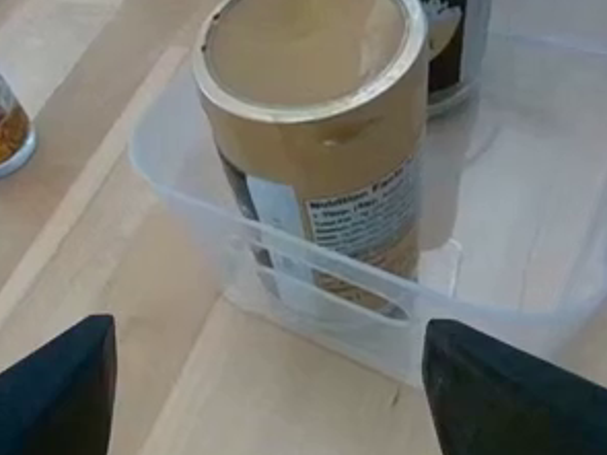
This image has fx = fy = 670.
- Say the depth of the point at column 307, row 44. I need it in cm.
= 17.2
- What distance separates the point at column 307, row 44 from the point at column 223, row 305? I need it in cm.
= 12.2
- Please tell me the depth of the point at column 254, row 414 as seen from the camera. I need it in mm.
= 234
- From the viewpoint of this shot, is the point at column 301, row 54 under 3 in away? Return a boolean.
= false
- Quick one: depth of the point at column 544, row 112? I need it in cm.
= 29.8
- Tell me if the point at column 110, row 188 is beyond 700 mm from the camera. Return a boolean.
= false
